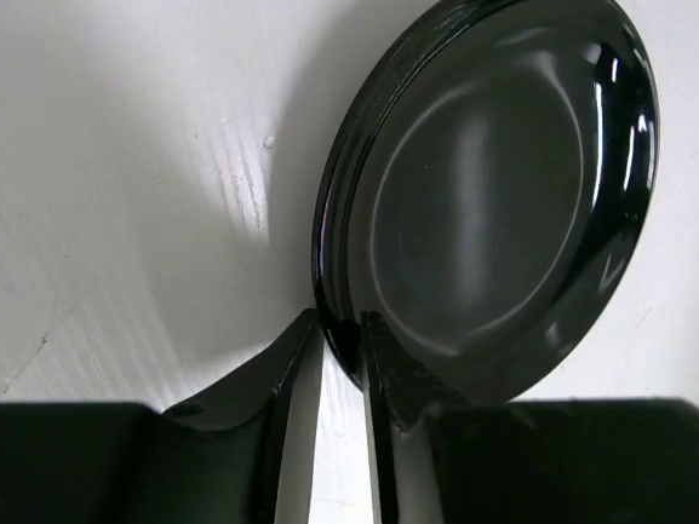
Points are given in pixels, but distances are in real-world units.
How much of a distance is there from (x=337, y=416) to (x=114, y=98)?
122 mm

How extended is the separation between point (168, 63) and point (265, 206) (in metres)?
0.042

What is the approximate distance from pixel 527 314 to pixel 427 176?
0.082 meters

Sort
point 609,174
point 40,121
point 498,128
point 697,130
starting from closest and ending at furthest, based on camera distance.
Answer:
point 40,121, point 498,128, point 609,174, point 697,130

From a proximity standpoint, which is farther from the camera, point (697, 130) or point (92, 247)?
point (697, 130)

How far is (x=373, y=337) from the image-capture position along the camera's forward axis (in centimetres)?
11.6

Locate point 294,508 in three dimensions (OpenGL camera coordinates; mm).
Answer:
(-11, -48, -91)

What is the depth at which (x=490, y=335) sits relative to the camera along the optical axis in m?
0.185

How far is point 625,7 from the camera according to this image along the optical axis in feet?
0.584

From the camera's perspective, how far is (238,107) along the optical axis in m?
0.120

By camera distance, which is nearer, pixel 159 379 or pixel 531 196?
pixel 159 379

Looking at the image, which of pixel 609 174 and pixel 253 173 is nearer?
pixel 253 173

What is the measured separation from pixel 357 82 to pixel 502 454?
12.0 cm

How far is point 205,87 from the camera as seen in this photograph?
0.379 ft

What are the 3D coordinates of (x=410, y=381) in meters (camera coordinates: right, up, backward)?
(0.011, -0.022, -0.088)

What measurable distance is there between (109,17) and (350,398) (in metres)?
0.133

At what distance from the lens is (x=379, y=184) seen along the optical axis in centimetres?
14.1

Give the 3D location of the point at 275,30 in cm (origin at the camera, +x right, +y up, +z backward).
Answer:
(-1.8, 5.8, -11.9)

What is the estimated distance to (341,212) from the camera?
0.136 metres

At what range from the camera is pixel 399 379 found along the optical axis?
3.51 inches

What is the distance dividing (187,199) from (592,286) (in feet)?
0.562

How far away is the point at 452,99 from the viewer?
0.142 meters

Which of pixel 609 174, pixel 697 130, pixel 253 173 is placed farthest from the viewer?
pixel 697 130
